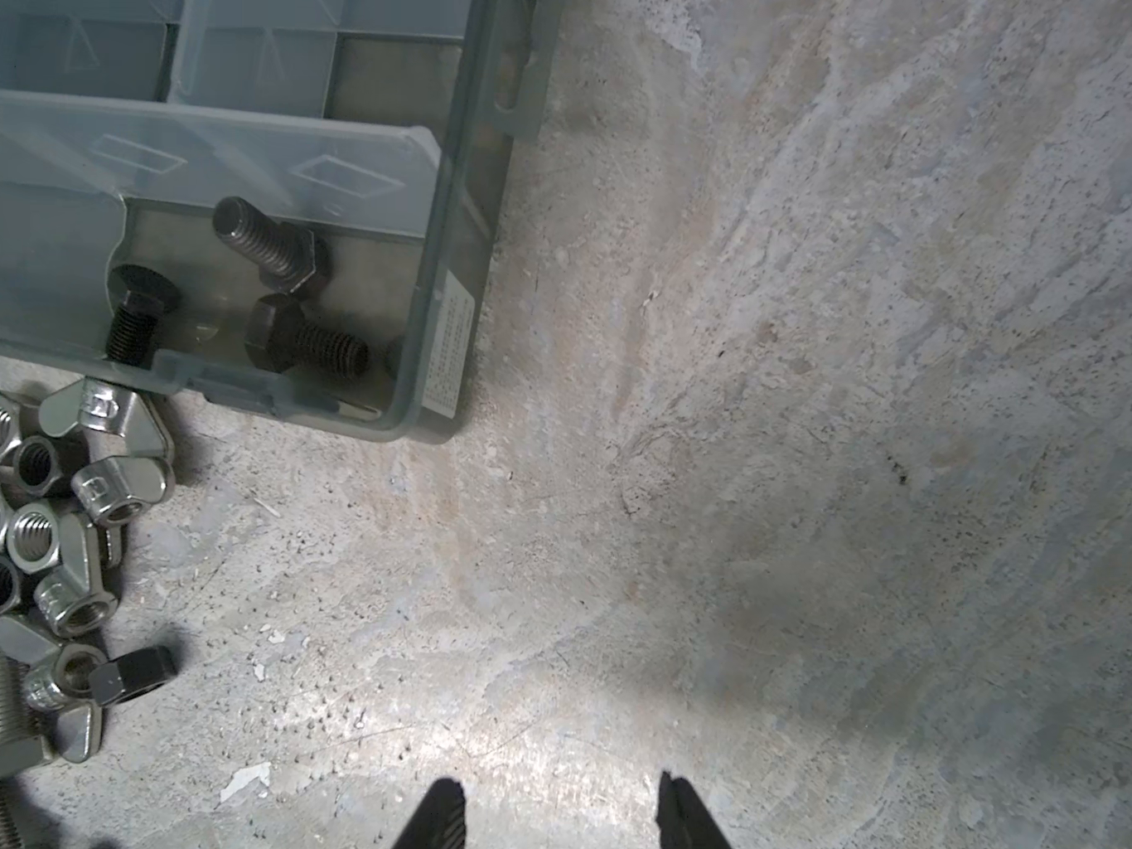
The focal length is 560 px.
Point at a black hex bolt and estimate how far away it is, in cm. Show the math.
Location: (287, 340)
Edge pixels: (246, 330), (360, 340)
Span in the image = √((360 − 246)² + (340 − 330)²) = 114 px
Real span ≈ 3.4 cm
Depth = focal length × real span / span in the image = 560 × 3.4 / 114 = 16.7 cm
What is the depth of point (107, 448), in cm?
21.2
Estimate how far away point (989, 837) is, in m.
0.152
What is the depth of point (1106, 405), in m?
0.152
